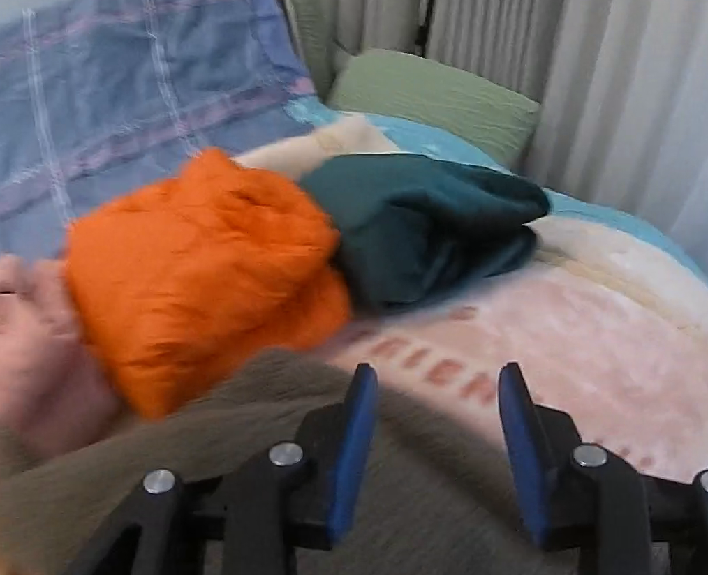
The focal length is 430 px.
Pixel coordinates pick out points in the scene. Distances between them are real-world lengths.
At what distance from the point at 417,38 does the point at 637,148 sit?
2.278ft

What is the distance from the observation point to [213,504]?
7.1 cm

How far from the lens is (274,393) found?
249 mm

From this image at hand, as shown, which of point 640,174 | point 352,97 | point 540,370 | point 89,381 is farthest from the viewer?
point 352,97

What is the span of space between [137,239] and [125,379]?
142 millimetres

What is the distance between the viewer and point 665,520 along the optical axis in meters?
0.054

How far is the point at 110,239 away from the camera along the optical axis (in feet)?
1.283

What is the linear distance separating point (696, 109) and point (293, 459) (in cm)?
103.2

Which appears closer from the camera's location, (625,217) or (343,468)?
(343,468)

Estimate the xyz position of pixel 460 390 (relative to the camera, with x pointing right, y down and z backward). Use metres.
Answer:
(0.084, 0.084, -0.331)

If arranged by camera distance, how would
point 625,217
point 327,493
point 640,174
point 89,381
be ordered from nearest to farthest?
point 327,493, point 89,381, point 625,217, point 640,174

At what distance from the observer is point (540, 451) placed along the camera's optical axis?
7.5 centimetres

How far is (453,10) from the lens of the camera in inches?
36.64

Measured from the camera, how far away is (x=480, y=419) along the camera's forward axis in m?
0.309

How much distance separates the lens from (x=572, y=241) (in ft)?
1.652

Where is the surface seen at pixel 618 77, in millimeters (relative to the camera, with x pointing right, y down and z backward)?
(592, -490, -765)

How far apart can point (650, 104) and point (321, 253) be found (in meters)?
0.872

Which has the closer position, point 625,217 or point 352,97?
point 625,217

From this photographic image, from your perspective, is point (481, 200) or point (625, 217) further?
point (625, 217)

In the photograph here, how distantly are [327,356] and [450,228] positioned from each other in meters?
0.168

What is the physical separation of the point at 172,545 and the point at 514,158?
93.4 centimetres

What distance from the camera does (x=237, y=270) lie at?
0.332 meters

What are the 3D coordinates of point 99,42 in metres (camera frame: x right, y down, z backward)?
(-0.603, -0.523, -0.720)
